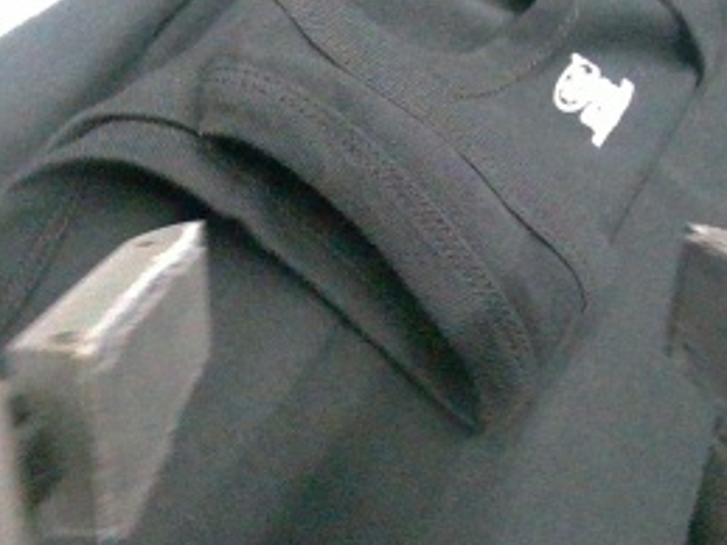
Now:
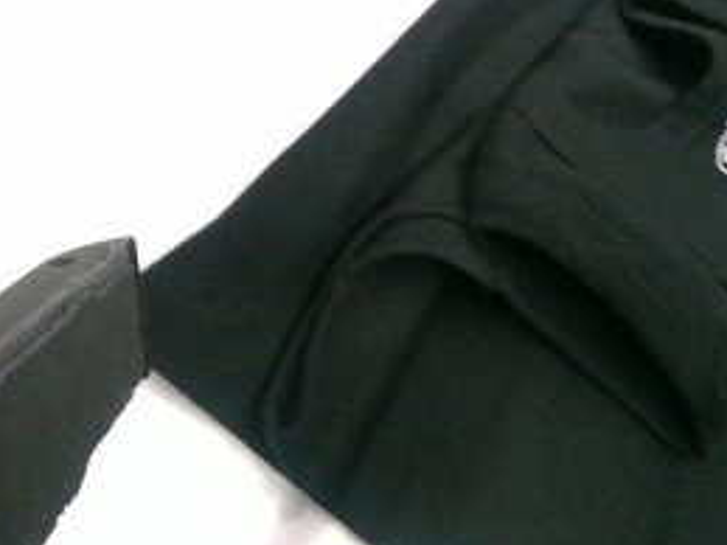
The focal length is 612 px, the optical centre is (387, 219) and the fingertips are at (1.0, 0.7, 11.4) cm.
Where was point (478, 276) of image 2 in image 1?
[205, 197]
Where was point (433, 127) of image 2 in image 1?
[183, 25]
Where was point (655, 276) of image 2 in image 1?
[415, 195]
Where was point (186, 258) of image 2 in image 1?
out of view
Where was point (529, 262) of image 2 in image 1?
[278, 184]
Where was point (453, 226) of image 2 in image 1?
[177, 133]
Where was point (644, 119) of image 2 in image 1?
[469, 41]
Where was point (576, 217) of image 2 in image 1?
[322, 121]
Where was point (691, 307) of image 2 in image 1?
[460, 235]
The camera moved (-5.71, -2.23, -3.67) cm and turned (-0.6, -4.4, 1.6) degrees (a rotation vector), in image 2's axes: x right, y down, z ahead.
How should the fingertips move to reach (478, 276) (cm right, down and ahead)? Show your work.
Match in image 1: (205, 197)
Lens distortion: small
Without the rotation = (205, 197) rotated by (0.6, 4.4, -1.6) degrees = (254, 195)
Shift in x = 254 - 478 = -224 px
Pixels from centre = 254 - 387 = -133 px
Depth = (focal length * move right - pixels from centre * move ahead) / shift = (612 * (-5.71) - (-133) * (-3.67)) / (-224) = (-3494.52 - 488.11) / (-224) = -3982.63 / (-224) = 17.8 cm
Right of the camera = (x - centre x) * depth / focal length = (478 - 387) * 17.8 / 612 = 2.6 cm
Down from the camera = (y - centre y) * depth / focal length = (276 - 219) * 17.8 / 612 = 1.7 cm
From the fingertips = (right, down, depth) - fingertips = (2.6, 1.7, 17.8) - (1.0, 0.7, 11.4) = (1.6, 1.0, 6.4) cm
Between the fingers? no
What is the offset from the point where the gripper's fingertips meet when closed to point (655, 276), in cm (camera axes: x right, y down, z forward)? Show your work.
Match in image 1: (415, 195)
Lens distortion: small
Without the rotation = (415, 195) rotated by (0.6, 4.4, -1.6) degrees = (462, 187)
Shift in x = 462 - 655 = -193 px
Pixels from centre = 462 - 387 = 75 px
Depth = (focal length * move right - pixels from centre * move ahead) / shift = (612 * (-5.71) - 75 * (-3.67)) / (-193) = (-3494.52 - (-275.25)) / (-193) = -3219.27 / (-193) = 16.7 cm
Right of the camera = (x - centre x) * depth / focal length = (655 - 387) * 16.7 / 612 = 7.3 cm
Down from the camera = (y - centre y) * depth / focal length = (276 - 219) * 16.7 / 612 = 1.6 cm
From the fingertips = (right, down, depth) - fingertips = (7.3, 1.6, 16.7) - (1.0, 0.7, 11.4) = (6.3, 0.9, 5.3) cm
Between the fingers? no
